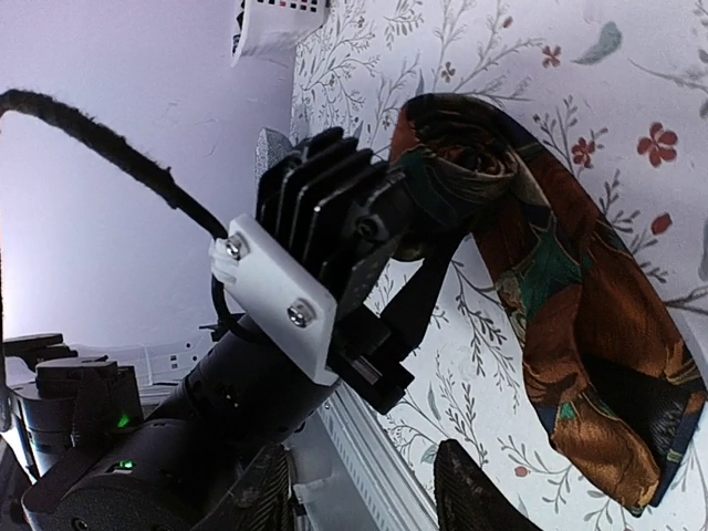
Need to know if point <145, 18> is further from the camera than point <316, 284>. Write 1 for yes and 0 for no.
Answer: 1
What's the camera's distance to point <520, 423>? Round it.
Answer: 18 centimetres
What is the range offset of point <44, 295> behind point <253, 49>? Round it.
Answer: 10 centimetres
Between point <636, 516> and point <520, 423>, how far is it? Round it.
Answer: 8 centimetres
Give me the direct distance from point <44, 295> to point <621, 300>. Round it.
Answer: 83 centimetres
